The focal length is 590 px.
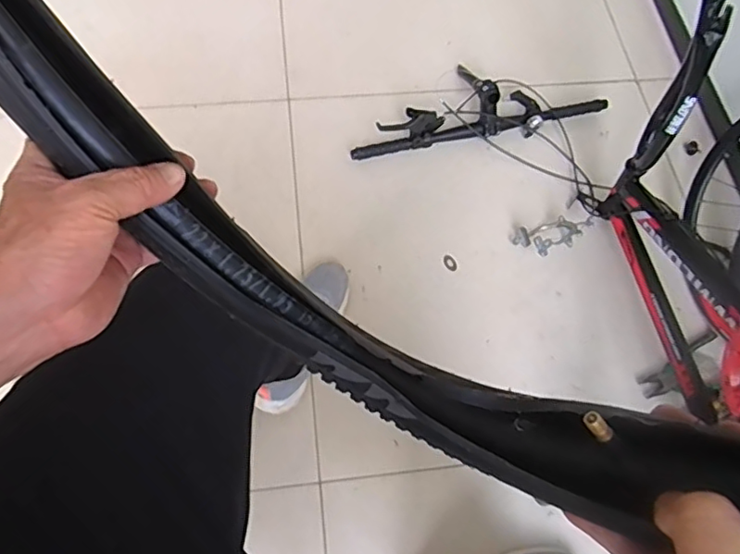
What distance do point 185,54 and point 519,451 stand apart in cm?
127.5

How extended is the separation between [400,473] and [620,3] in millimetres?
1236

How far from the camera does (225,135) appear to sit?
118.5 centimetres

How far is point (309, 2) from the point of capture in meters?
1.359

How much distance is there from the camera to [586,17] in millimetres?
1417

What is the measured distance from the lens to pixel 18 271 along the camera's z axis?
29.1 cm

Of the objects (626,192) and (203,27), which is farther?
(203,27)

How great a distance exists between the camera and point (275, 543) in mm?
895

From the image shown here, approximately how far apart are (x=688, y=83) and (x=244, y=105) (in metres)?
0.810

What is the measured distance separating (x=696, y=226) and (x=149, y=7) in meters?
1.262

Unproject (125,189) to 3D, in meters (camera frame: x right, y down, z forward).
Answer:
(-0.134, -0.048, 0.324)

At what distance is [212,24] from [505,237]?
2.723 ft

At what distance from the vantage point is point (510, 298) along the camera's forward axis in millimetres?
1079

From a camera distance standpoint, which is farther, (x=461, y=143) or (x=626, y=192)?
(x=461, y=143)

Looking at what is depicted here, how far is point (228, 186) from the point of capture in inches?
45.33

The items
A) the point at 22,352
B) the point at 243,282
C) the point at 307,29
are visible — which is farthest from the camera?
the point at 307,29

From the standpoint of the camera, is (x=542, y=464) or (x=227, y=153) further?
(x=227, y=153)

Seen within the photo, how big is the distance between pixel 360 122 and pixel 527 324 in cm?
51.6

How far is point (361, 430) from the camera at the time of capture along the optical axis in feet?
3.180

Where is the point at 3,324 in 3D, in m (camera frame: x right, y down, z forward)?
(-0.183, 0.024, 0.295)

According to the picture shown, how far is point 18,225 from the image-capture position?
299mm

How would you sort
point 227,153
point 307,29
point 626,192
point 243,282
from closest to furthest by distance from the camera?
1. point 243,282
2. point 626,192
3. point 227,153
4. point 307,29

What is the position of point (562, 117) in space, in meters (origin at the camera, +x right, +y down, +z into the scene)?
(0.397, -0.329, 1.222)
